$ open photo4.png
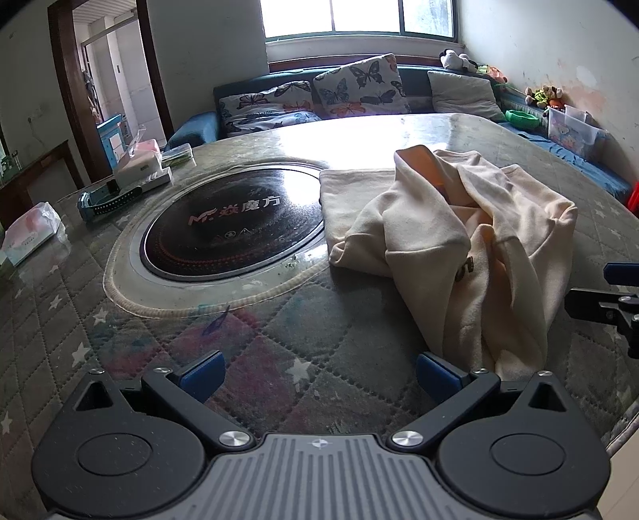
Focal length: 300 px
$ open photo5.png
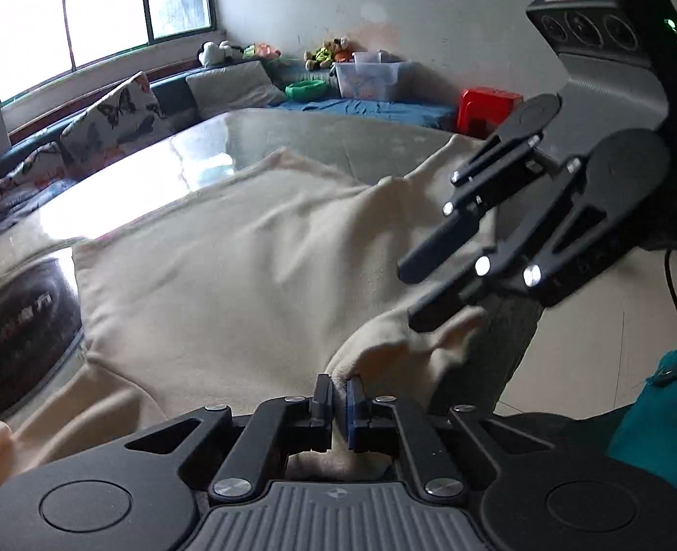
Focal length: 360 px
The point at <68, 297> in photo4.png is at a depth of 240 millimeters.
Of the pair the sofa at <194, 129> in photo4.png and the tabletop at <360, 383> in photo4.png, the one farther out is the sofa.
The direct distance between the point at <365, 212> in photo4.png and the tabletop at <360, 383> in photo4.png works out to 137 millimeters.
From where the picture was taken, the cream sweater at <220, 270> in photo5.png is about 260 millimeters away.
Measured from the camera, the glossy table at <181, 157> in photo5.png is 519 millimeters away.
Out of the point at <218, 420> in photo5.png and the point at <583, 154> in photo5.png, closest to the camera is the point at <218, 420> in photo5.png.
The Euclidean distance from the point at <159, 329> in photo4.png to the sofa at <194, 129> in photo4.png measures 1396 millimeters.
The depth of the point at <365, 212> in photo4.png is 235 millimeters.
